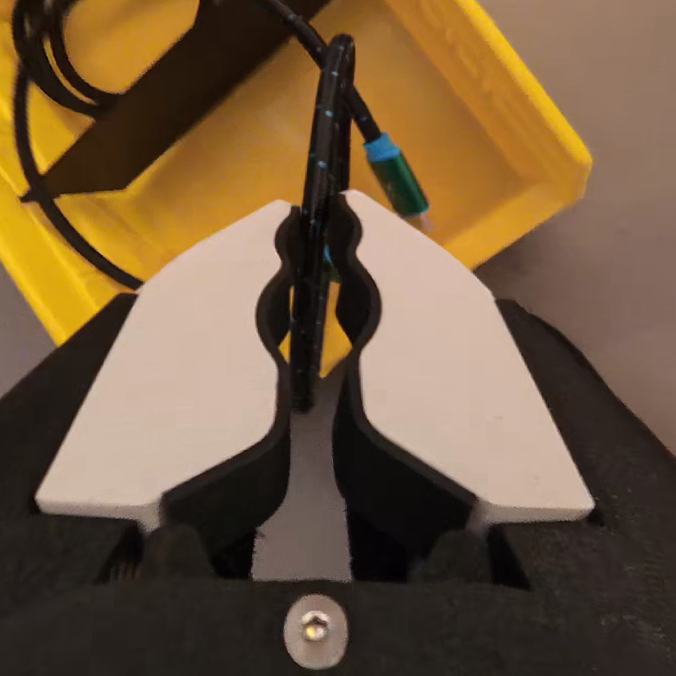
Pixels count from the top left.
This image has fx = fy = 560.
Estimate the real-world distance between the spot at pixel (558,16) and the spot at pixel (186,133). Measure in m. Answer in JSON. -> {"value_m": 0.203}
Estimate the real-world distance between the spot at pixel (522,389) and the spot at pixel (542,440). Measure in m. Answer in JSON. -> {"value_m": 0.009}
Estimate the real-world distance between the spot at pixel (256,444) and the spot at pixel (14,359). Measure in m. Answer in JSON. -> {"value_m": 0.371}
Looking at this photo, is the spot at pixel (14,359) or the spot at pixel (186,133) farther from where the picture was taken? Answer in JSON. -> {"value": "spot at pixel (14,359)"}
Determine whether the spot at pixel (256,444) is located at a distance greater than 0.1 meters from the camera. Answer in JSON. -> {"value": false}
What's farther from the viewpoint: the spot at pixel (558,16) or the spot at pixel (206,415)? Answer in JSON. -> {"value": "spot at pixel (558,16)"}
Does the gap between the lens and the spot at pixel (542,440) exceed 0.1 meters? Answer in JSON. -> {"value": false}
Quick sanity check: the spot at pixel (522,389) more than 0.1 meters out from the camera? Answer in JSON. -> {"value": false}
